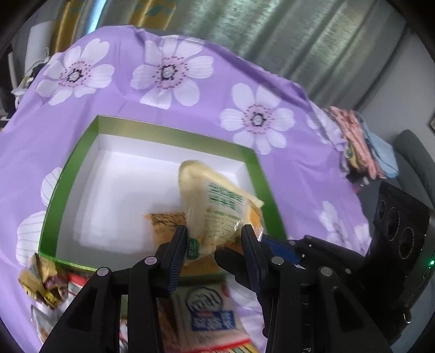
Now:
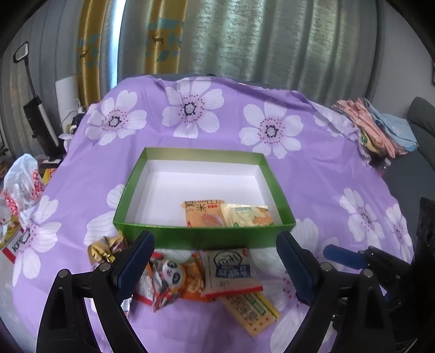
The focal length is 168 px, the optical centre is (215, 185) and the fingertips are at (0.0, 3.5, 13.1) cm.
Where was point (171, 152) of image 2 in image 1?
[132, 126]
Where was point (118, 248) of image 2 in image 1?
[55, 284]
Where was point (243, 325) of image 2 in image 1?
out of view
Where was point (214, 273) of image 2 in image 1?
[189, 323]
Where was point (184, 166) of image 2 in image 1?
[147, 147]
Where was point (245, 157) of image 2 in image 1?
[230, 150]
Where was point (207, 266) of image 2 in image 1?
[178, 313]
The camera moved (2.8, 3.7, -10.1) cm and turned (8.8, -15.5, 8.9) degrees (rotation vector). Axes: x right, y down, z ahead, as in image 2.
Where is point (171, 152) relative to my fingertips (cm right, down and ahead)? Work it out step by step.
In image 1: (132, 126)
Lens distortion: too large to triangulate
Depth by eye ~ 34.7 cm
Right of the camera ~ -9.5 cm
Down from the camera ~ -7.2 cm
Offset = (right, down, depth) - fingertips = (-9.5, -7.2, 34.7) - (0.0, 3.5, 13.1) = (-9.5, -10.7, 21.6) cm
Between the fingers? no
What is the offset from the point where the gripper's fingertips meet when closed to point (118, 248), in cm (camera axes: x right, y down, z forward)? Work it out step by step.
In image 1: (55, 284)
Lens distortion: too large to triangulate
Depth by eye ~ 19.7 cm
Right of the camera ~ -13.7 cm
Down from the camera ~ 8.9 cm
Offset = (right, down, depth) - fingertips = (-13.7, 8.9, 19.7) - (0.0, 3.5, 13.1) = (-13.7, 5.4, 6.6) cm
Between the fingers? no
